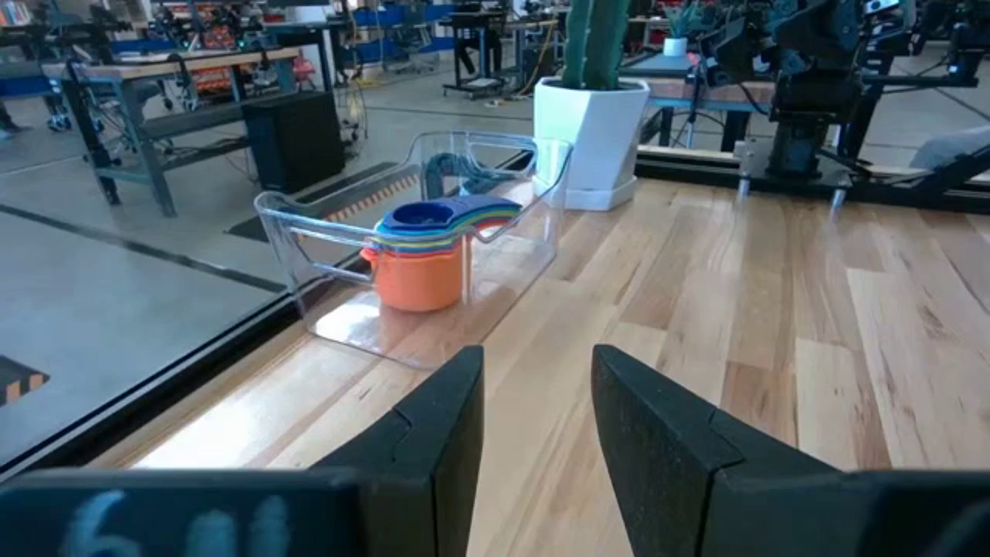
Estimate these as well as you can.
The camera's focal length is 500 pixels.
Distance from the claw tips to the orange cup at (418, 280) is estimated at 0.29 m.
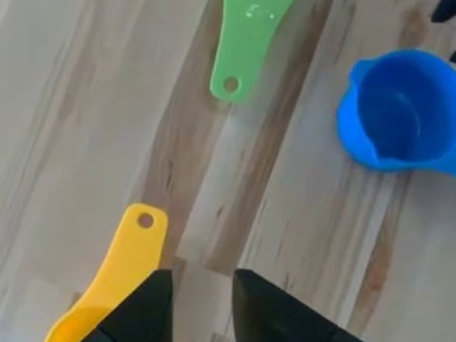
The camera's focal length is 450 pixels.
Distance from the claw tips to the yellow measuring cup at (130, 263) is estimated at 0.18 m.
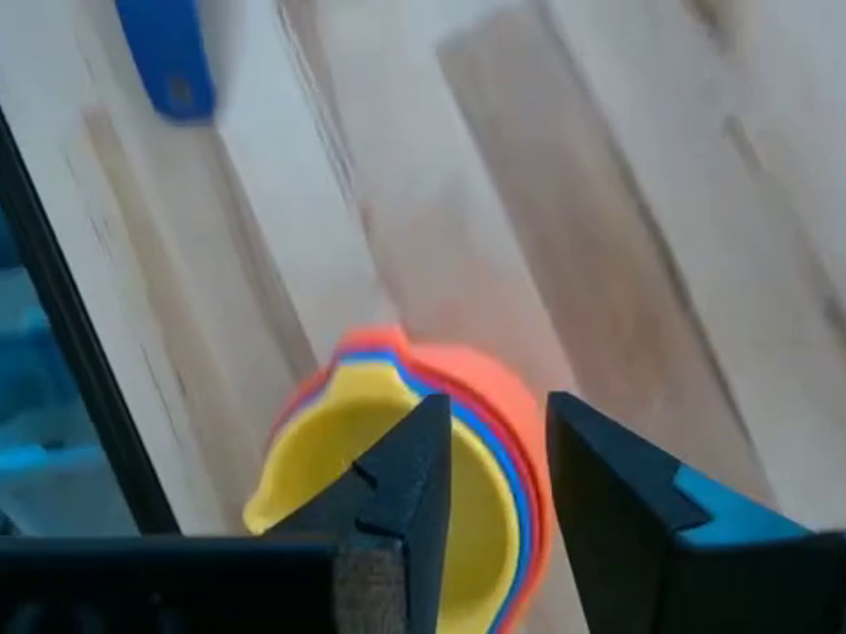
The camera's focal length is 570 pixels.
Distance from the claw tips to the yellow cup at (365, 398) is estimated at 0.05 m.
